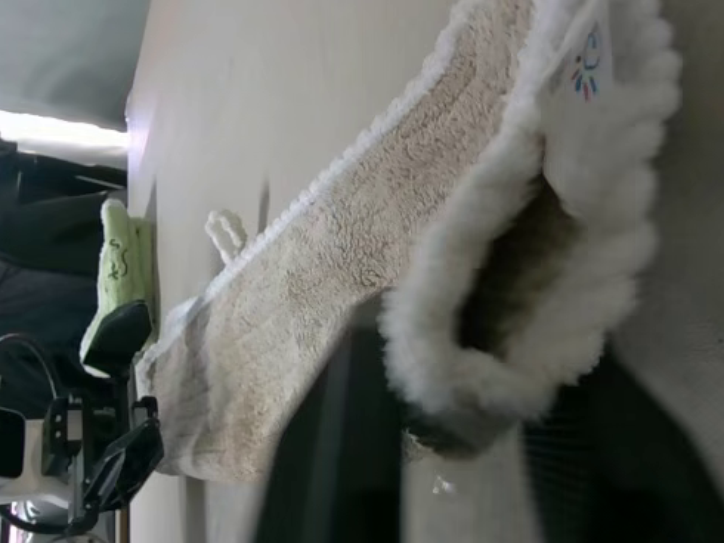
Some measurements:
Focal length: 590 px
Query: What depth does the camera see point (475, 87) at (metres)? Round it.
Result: 0.12 m
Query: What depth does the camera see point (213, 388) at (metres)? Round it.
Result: 0.29 m
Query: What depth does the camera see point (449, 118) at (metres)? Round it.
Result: 0.12 m
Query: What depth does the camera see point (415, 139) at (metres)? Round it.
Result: 0.13 m
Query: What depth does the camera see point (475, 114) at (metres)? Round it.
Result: 0.12 m
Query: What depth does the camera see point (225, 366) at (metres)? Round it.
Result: 0.26 m
